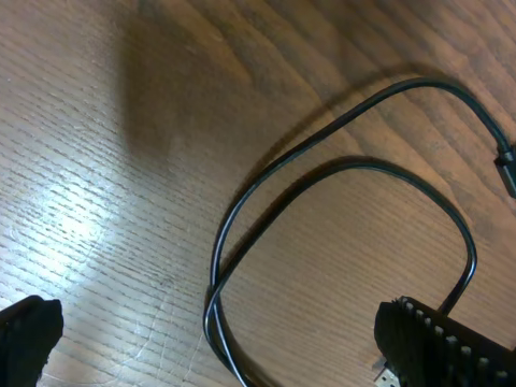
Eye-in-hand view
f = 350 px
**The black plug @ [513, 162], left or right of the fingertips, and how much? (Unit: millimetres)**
It's 166 millimetres right.

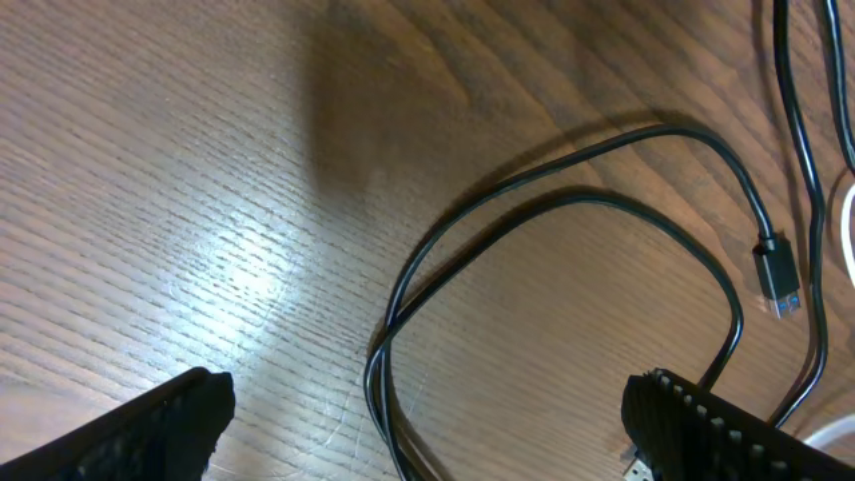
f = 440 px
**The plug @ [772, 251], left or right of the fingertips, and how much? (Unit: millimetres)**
It's 161 millimetres right.

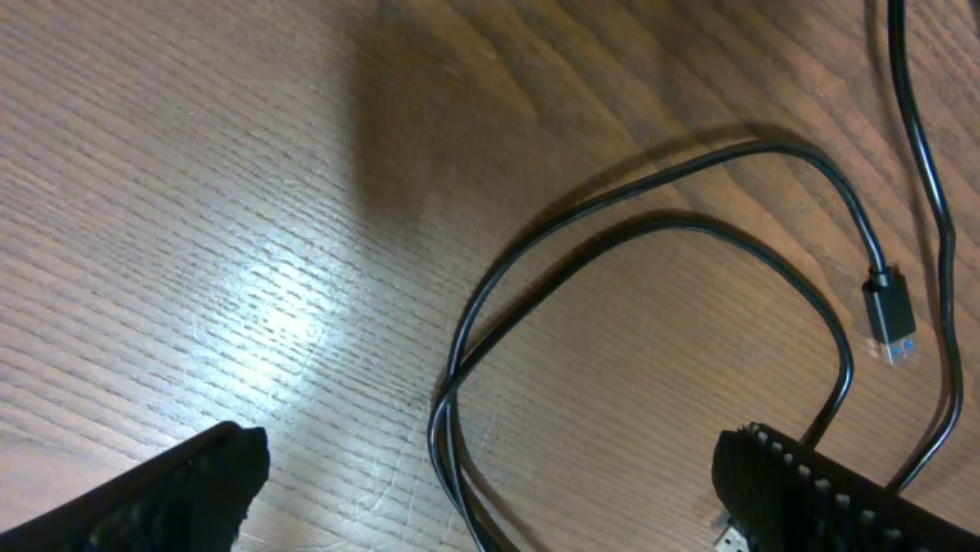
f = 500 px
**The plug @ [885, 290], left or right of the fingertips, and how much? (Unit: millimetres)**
It's 160 millimetres right.

